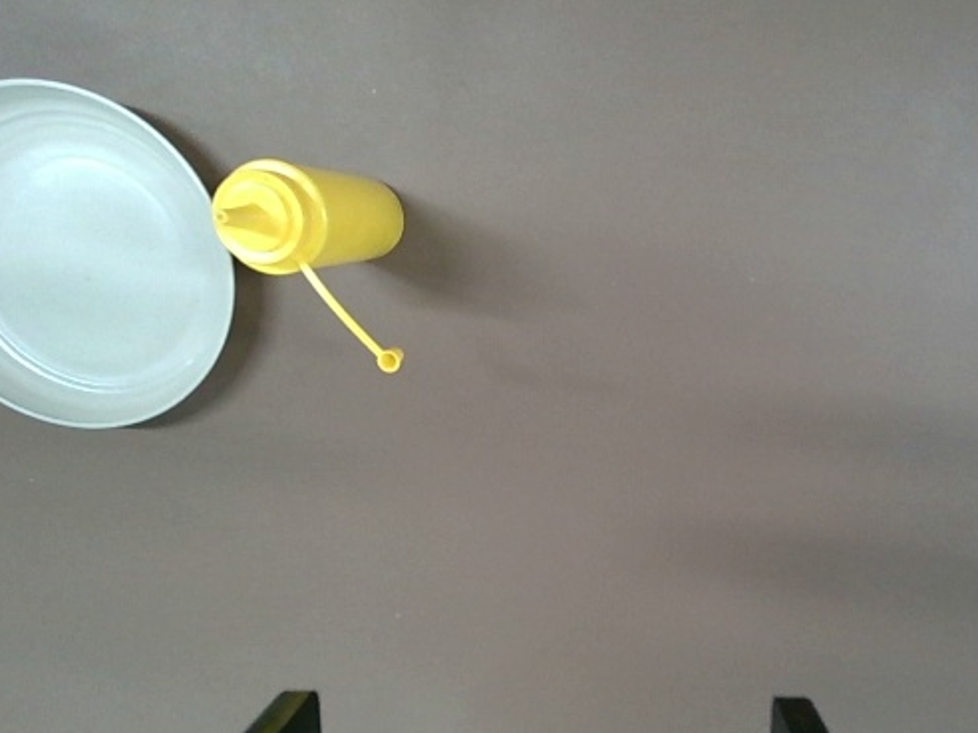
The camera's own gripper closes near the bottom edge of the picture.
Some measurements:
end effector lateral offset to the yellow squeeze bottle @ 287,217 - left 118 millimeters
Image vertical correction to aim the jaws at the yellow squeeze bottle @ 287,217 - up
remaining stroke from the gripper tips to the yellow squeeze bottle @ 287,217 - 169 millimeters
